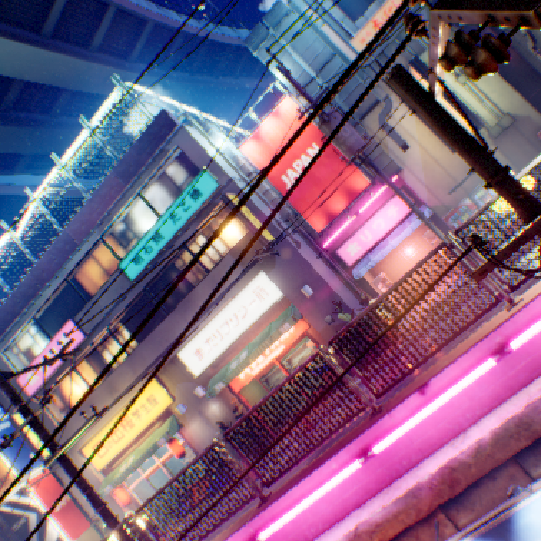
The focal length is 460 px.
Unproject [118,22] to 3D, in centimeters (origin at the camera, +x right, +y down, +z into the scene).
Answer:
(-971, -1602, 2979)

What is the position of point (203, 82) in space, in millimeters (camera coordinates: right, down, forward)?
(-5658, -16374, 39782)

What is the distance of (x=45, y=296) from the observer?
21790mm

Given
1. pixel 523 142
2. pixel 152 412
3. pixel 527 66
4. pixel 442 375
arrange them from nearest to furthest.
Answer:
pixel 442 375 < pixel 523 142 < pixel 527 66 < pixel 152 412

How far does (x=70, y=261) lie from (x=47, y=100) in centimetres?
1560

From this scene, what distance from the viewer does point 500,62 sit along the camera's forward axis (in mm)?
1730

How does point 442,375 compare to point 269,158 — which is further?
point 269,158

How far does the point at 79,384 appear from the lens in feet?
74.1

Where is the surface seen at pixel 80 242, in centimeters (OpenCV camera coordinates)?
(-826, -126, 2073)

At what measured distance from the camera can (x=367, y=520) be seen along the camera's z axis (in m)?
6.20

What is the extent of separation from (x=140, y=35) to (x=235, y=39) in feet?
38.7

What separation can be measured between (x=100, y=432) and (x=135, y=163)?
40.6 feet

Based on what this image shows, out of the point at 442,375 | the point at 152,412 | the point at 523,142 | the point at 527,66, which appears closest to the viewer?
the point at 442,375

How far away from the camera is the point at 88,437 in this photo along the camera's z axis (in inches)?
868

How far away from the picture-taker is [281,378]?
22029 mm

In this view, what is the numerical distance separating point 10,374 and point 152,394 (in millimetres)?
10764

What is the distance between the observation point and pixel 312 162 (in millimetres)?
3446

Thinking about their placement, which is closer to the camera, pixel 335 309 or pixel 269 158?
pixel 335 309

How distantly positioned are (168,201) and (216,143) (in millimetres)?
3196

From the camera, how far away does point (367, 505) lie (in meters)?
6.47

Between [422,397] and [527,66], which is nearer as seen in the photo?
[422,397]

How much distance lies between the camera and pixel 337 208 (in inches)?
725

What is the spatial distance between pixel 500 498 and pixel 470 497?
0.36 m
